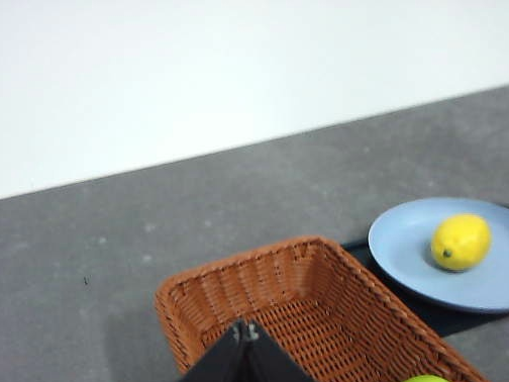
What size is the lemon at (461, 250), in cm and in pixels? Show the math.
True size ≈ 6.1 cm
Opposite edges: (461, 214), (461, 270)
Size in pixels = 270 - 214 = 56 px
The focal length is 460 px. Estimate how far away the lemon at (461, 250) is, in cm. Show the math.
Distance from the camera = focal length · true size / size in pixels = 460 · 6.1 / 56 = 50.1 cm
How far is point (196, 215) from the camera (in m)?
0.648
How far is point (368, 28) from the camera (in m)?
0.785
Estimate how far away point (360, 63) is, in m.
0.817
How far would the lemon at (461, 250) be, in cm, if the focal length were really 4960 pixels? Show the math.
Distance from the camera = focal length · true size / size in pixels = 4960 · 6.1 / 56 = 540.3 cm
